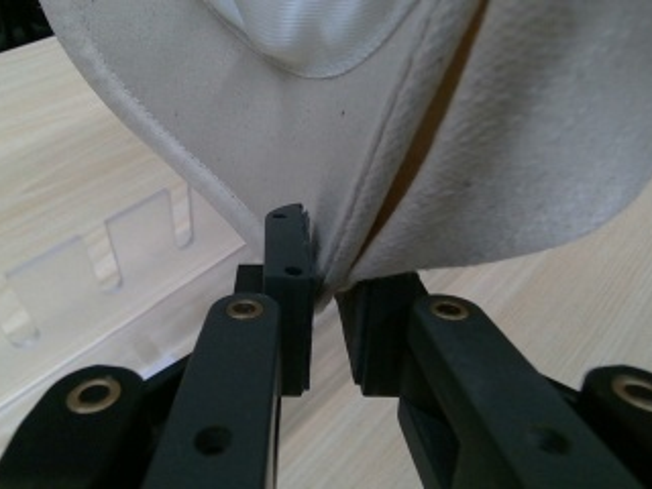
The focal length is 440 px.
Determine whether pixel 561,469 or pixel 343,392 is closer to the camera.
pixel 561,469
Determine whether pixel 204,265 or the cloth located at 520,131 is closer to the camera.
cloth located at 520,131
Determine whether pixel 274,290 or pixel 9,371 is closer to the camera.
pixel 274,290
